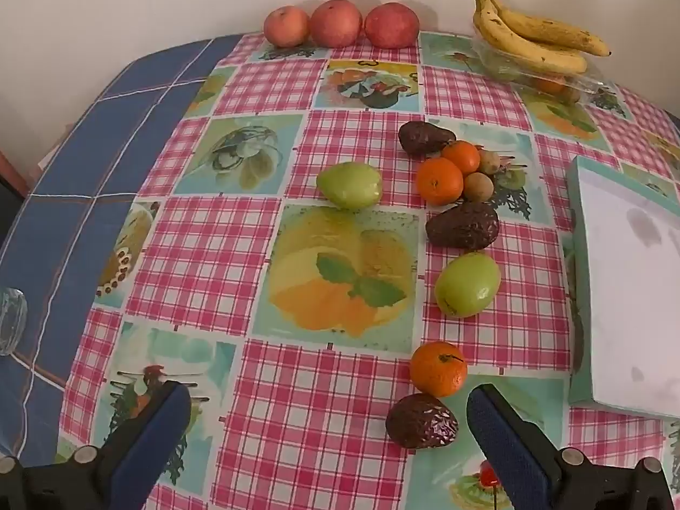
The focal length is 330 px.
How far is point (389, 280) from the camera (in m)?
0.24
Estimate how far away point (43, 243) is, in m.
0.32
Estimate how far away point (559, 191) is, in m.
0.26
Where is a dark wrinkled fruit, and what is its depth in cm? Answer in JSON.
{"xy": [418, 419], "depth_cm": 17.6}
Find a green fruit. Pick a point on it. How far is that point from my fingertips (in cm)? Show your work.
Where the fingertips would meet: at (325, 373), depth ≈ 13.1 cm
Green fruit: at (351, 184), depth ≈ 24.6 cm
Ahead = object depth - fingertip depth = 24.6 - 13.1 = 11.5 cm
Right of the fingertips ≈ 2.0 cm
Down from the fingertips ≈ -11.3 cm
Distance = sqrt(ahead^2 + right^2 + down^2) = sqrt(11.5^2 + 2.0^2 + (-11.3)^2) = 16.2 cm
